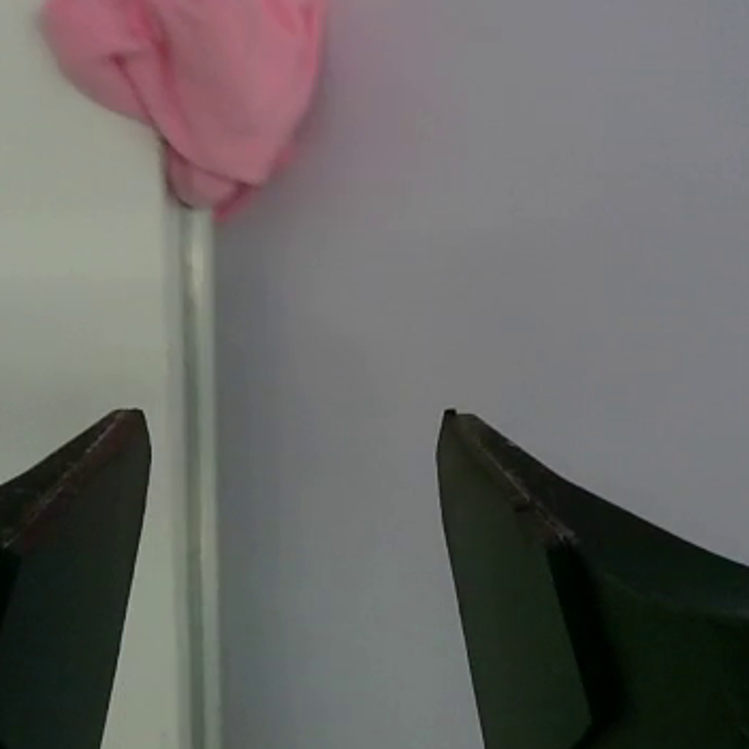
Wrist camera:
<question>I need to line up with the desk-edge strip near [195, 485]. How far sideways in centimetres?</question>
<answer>5.0 left</answer>
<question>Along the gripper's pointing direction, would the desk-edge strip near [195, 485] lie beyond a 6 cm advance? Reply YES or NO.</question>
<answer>YES</answer>
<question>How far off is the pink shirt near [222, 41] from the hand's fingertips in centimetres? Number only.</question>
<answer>25.1</answer>
